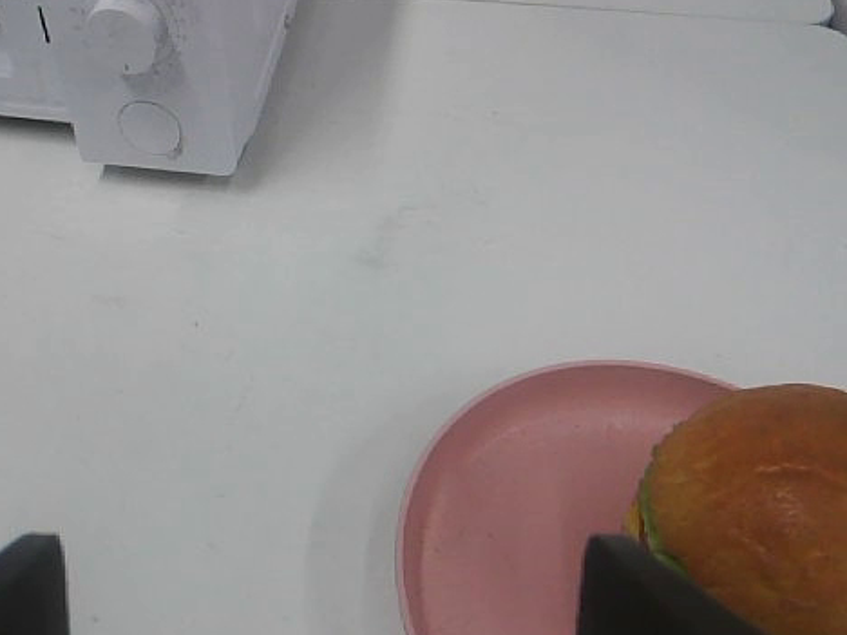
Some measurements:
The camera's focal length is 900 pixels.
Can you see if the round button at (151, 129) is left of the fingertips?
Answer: yes
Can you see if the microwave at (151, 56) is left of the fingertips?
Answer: yes
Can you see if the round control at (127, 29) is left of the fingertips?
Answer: yes
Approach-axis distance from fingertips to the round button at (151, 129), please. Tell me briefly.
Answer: Still 41.7 centimetres.
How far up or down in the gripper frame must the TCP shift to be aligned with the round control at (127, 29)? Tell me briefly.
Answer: 6.5 centimetres up.
